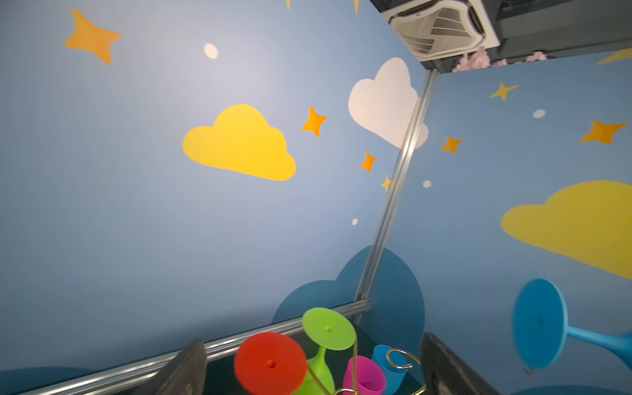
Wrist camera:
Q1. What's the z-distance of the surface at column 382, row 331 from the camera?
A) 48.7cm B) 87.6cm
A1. B) 87.6cm

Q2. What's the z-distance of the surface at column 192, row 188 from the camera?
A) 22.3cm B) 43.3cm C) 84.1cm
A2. B) 43.3cm

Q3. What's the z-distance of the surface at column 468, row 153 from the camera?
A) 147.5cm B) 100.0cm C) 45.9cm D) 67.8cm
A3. D) 67.8cm

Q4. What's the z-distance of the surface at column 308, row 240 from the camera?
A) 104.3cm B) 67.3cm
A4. B) 67.3cm

